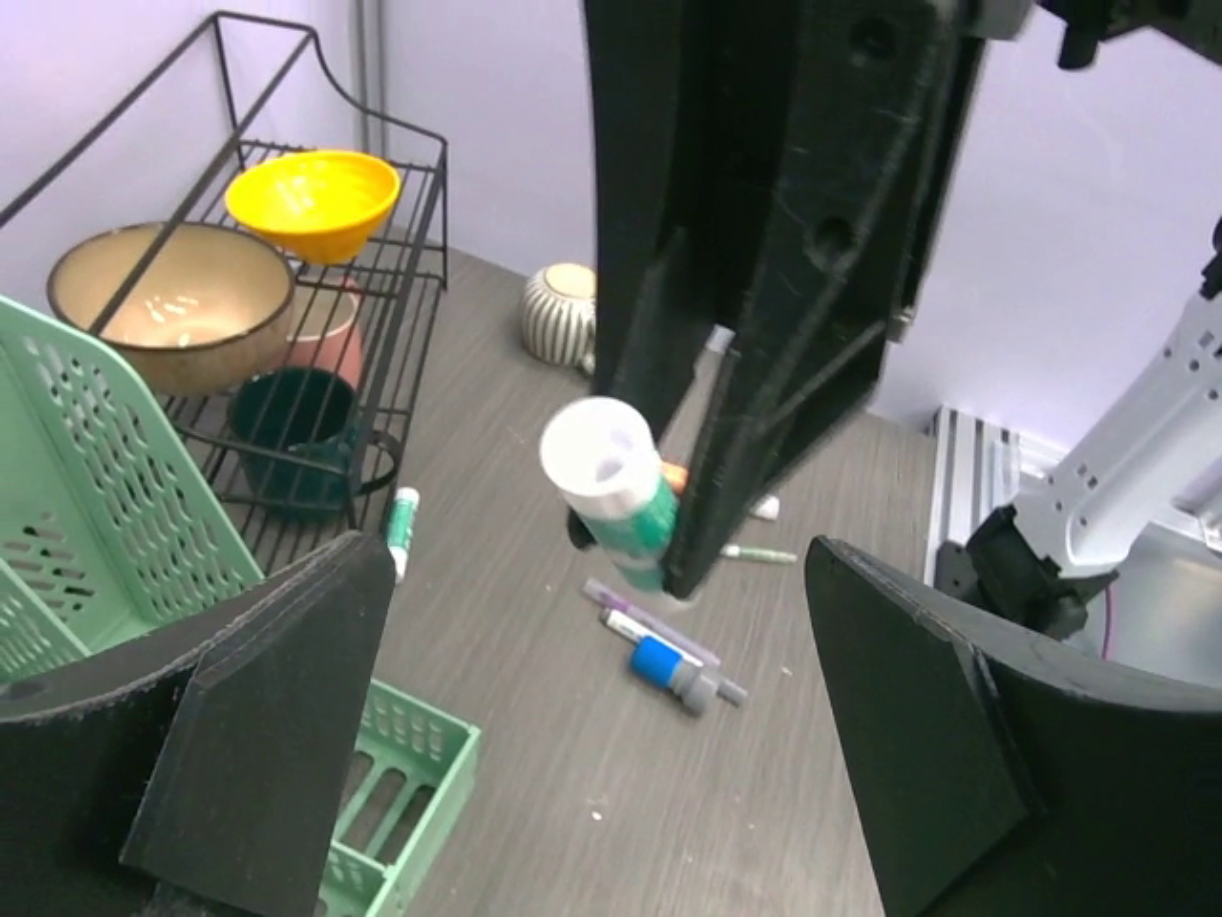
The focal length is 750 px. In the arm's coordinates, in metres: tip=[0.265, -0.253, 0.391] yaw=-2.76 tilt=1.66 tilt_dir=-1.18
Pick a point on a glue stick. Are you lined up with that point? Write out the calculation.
Glue stick: pixel (621, 488)
Spot straight below the gripper: (595, 554)
Gap right in the image ≈ 0.001 m
Gap up in the image ≈ -0.003 m
Image right, in the arm's axes = (cos(yaw), sin(yaw)) = (cos(-2.76), sin(-2.76)) = (-0.928, -0.372)
Image up, in the arm's axes = (-sin(yaw), cos(yaw)) = (0.372, -0.928)
Move = gap right × image right + gap up × image up = 0.001 × (-0.928, -0.372) + (-0.003) × (0.372, -0.928) = (-0.002, 0.002) m
Target = tip + move = (0.265, -0.253) + (-0.002, 0.002) = (0.263, -0.251) m
Distance to move = √((-0.002)² + 0.002²) = 0.003 m
Lined up (within 0.02 m)? 0.003 < 0.02, so yes
